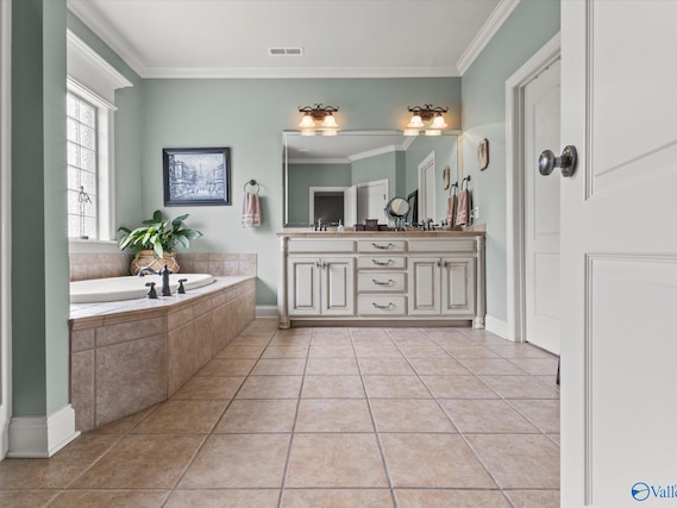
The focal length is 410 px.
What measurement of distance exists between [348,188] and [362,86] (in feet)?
3.29

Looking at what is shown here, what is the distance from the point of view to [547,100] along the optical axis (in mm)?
2580

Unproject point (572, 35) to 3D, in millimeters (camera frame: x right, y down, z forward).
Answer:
(412, -386, 736)

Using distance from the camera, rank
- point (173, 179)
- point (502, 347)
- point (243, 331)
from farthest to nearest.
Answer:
point (173, 179) → point (243, 331) → point (502, 347)

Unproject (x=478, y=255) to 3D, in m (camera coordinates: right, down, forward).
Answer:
(1.16, 0.01, 3.44)

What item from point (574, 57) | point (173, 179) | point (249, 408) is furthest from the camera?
point (173, 179)

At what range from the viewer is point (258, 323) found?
12.1 feet

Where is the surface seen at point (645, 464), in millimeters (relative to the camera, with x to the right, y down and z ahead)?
(395, 271, 542)

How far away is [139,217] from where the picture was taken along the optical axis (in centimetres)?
384

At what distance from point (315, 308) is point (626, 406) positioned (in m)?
2.93

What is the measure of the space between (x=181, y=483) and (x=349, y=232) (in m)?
2.55

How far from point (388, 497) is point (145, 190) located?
3.67 m

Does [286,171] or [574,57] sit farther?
[286,171]

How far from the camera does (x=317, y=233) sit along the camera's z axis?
11.3ft

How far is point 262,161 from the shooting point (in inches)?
155

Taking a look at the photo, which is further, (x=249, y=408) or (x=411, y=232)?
(x=411, y=232)

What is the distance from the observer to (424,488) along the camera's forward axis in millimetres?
1128

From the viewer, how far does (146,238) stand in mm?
3465

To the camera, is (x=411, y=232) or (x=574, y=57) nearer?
(x=574, y=57)

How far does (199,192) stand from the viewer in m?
3.91

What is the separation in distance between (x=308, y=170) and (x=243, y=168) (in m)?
0.64

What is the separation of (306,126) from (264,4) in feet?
3.98

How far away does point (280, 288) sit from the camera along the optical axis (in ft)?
11.3
